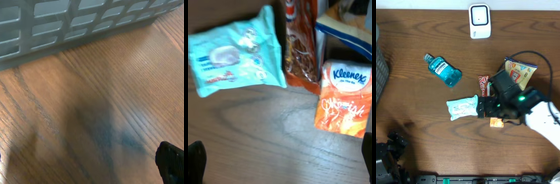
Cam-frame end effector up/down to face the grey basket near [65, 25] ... up
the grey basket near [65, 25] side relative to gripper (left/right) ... left
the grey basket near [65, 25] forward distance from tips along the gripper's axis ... 9 cm
